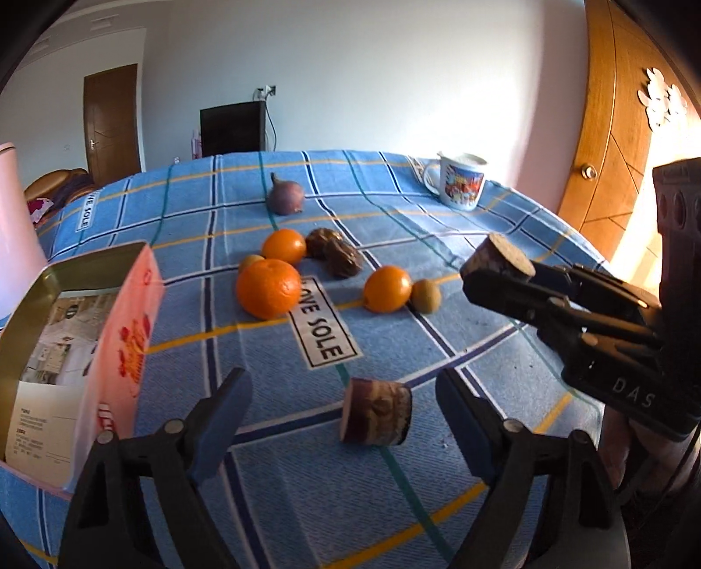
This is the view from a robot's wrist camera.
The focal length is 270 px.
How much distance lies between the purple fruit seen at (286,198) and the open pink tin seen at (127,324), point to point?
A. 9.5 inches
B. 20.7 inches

A.

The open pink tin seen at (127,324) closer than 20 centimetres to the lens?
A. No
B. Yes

B.

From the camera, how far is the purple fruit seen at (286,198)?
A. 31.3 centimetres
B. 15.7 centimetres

A.

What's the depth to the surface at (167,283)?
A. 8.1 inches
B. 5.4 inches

A.

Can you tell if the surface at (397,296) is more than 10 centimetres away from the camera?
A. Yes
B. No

A.

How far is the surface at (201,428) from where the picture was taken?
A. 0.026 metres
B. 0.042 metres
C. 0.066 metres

C.

